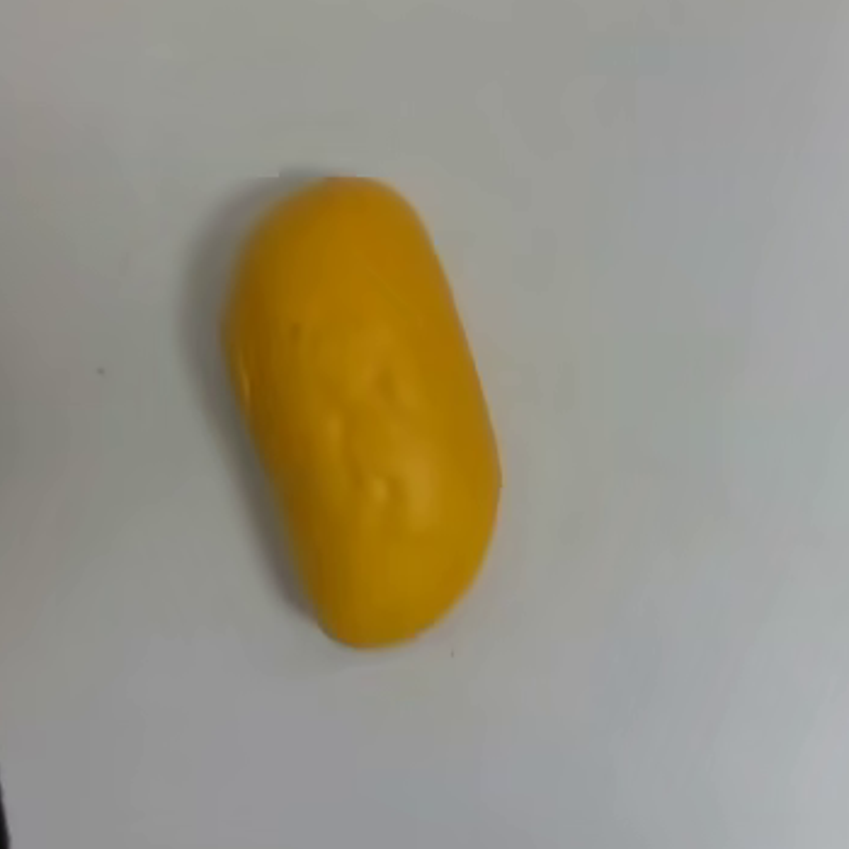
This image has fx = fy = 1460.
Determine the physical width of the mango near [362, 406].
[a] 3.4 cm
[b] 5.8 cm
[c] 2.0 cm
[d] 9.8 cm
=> [b]
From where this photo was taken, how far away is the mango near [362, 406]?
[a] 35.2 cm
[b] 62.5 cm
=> [a]
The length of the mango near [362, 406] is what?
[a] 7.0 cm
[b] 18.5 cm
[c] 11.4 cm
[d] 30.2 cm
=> [c]
